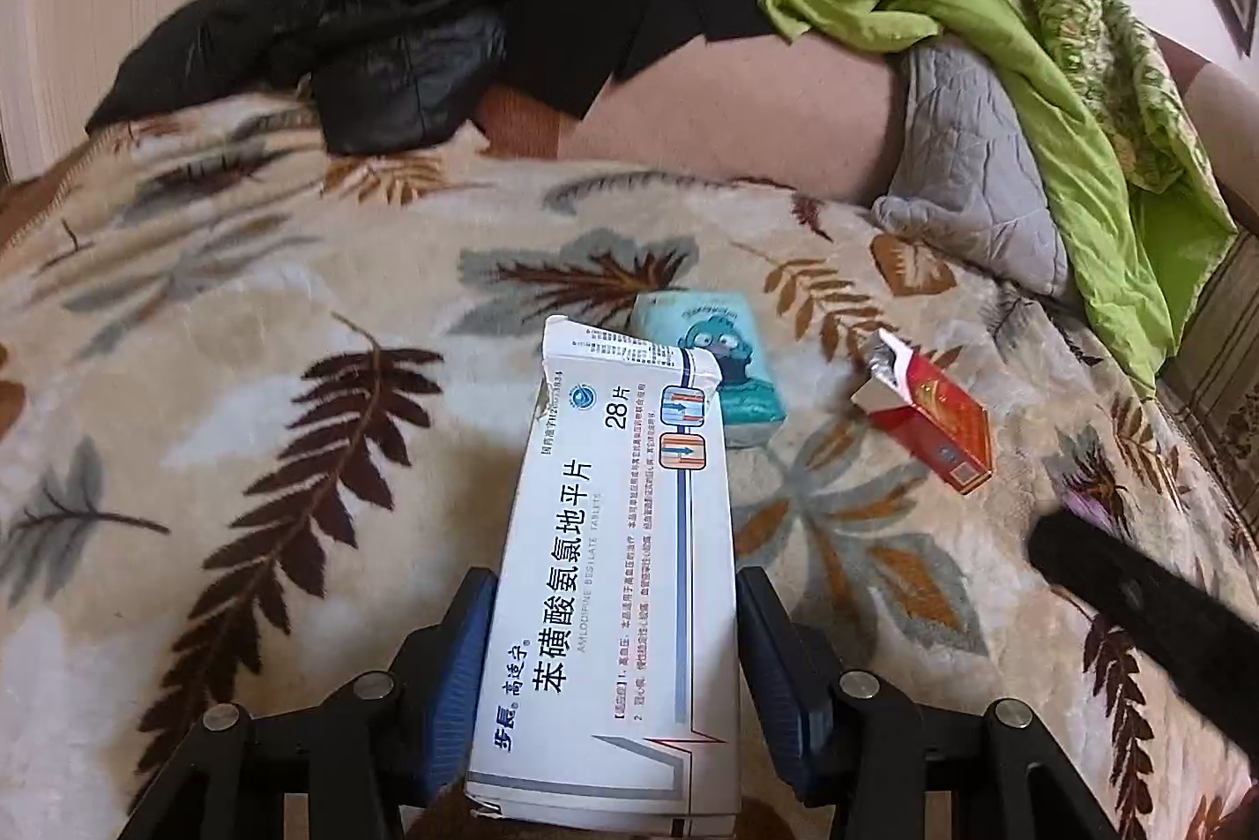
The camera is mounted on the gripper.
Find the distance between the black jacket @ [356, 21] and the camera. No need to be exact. 12 inches
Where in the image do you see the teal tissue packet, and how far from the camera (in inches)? [752, 402], 8 inches
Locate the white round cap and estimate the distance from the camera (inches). not found
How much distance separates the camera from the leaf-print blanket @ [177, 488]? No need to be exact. 6 inches
